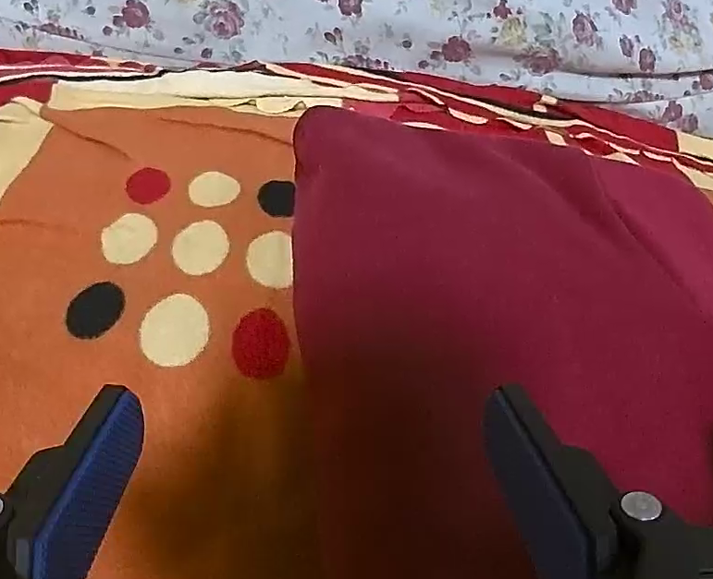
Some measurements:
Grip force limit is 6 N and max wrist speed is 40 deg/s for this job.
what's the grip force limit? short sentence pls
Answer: The grip force limit is 6 N.
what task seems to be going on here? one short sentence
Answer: The gripper seems to be handling a maroon cloth, possibly to fold it or lay it out.
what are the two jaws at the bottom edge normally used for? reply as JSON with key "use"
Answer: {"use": "gripping and holding objects"}
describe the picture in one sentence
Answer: A plain maroon cloth lies on an orange blanket with cream, red and black spots, with a floral fabric behind and two gripper jaws in the foreground.
I need the actual distance from the maroon garment @ (499,362) to point (359,230), not the on-screen one.
Answer: 7.1 centimeters.
the depth at the maroon garment @ (499,362)?
Answer: 16.5 centimeters.
